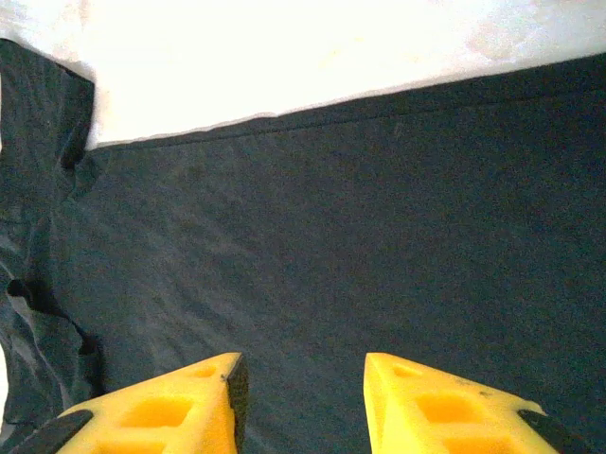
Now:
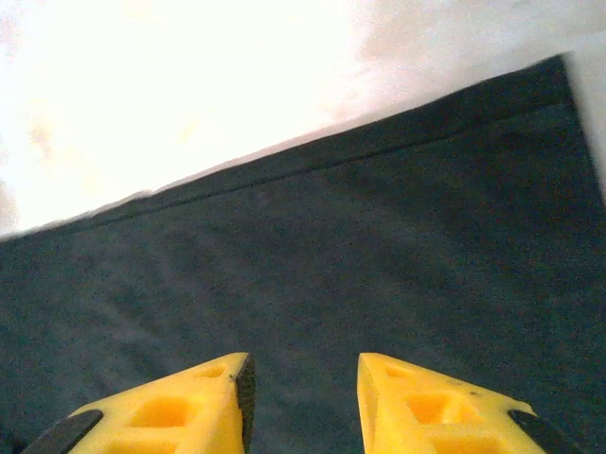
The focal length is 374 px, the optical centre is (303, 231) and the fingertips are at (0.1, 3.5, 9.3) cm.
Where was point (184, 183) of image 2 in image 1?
[314, 108]
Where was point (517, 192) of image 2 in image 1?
out of view
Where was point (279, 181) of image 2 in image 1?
[423, 114]
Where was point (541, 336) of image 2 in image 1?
out of view
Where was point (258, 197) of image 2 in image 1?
[394, 128]
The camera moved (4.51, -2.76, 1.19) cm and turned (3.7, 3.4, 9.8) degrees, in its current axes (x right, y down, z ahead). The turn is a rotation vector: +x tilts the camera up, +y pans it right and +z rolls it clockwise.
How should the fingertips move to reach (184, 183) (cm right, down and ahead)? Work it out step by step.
In image 1: (314, 108)
Lens distortion: small
With the camera's turn undone = (314, 108) rotated by (-3.7, -3.4, -9.8) degrees = (273, 136)
Shift in x = 273 − 184 = 89 px
Pixels from centre = 273 − 303 = -30 px
Depth = (focal length × move right − pixels from centre × move ahead) / shift = (374 × 4.51 − (-30) × 1.19) / 89 = (1686.74 − (-35.7)) / 89 = 1722.44 / 89 = 19.4 cm
Right of the camera = (x − centre x) × depth / focal length = (184 − 303) × 19.4 / 374 = -6.2 cm
Down from the camera = (y − centre y) × depth / focal length = (183 − 231) × 19.4 / 374 = -2.5 cm
Offset = (right, down, depth) − fingertips = (-6.2, -2.5, 19.4) − (0.1, 3.5, 9.3) = (-6.3, -6.0, 10.1) cm
Would the fingertips close on that exact spot? no
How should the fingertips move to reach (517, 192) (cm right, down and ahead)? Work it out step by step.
In image 1: out of view, so can't triangulate
Estimated depth ≈ 12.2 cm
Right of the camera = (x − centre x) × depth / focal length = (517 − 303) × 12.2 / 374 = 7.0 cm
Down from the camera = (y − centre y) × depth / focal length = (192 − 231) × 12.2 / 374 = -1.3 cm
Offset = (right, down, depth) − fingertips = (7.0, -1.3, 12.2) − (0.1, 3.5, 9.3) = (6.9, -4.8, 2.9) cm
Would the fingertips close on that exact spot? no
